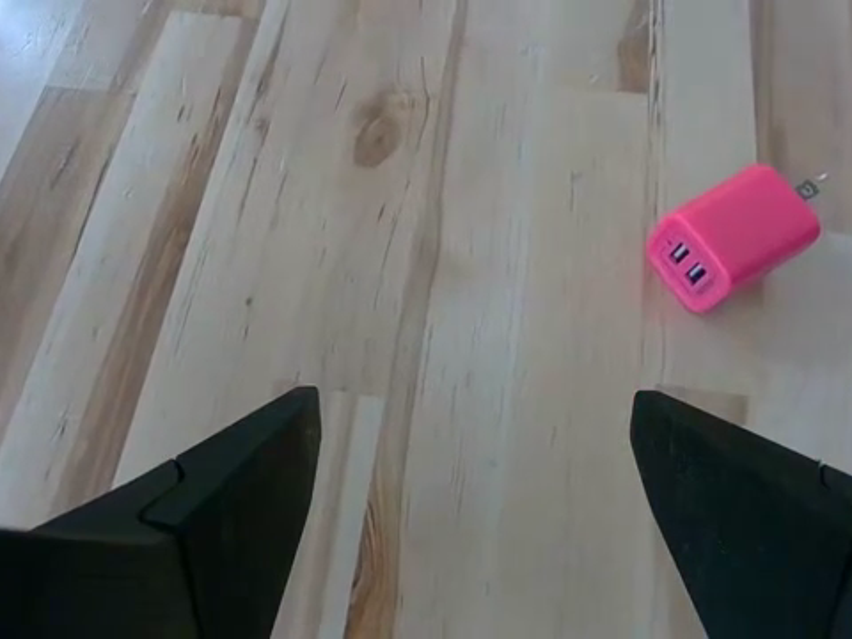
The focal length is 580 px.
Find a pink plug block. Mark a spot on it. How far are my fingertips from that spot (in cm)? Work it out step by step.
Where the fingertips would meet: pixel (476, 424), depth ≈ 11.0 cm
Pink plug block: pixel (748, 224), depth ≈ 18.6 cm
Ahead = object depth − fingertip depth = 18.6 − 11.0 = 7.6 cm
Right of the fingertips ≈ 9.6 cm
Down from the fingertips ≈ -5.1 cm
Distance = √(ahead² + right² + down²) = √(7.6² + 9.6² + (-5.1)²) = 13.3 cm
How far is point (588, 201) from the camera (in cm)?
22.7
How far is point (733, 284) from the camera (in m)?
0.18
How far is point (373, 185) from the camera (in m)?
0.23
